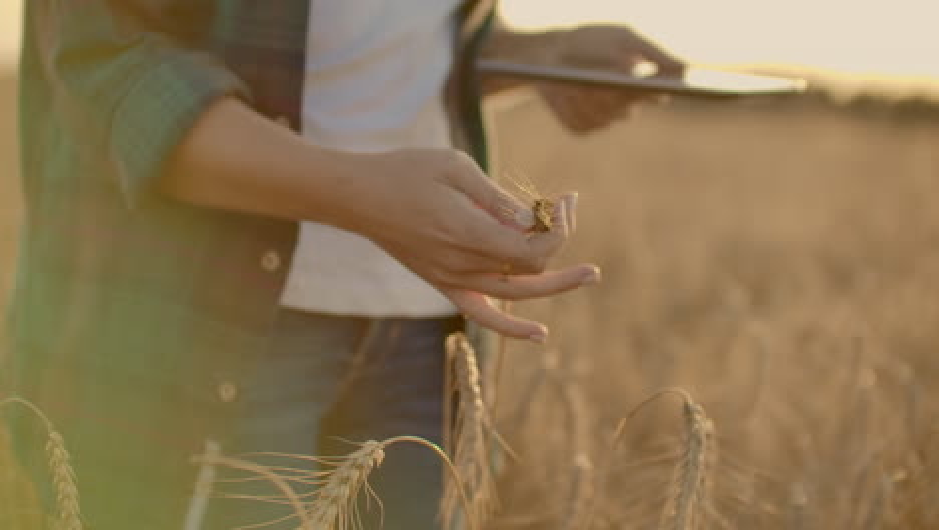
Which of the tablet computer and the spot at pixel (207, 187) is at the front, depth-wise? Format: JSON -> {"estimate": "spot at pixel (207, 187)"}
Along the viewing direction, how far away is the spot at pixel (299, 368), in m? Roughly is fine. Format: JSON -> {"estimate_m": 1.3}
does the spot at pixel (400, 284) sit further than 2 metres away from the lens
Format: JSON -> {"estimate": false}
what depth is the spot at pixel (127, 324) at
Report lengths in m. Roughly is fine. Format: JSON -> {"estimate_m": 1.2}
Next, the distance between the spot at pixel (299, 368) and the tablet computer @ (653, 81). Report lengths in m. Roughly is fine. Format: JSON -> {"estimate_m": 0.3}
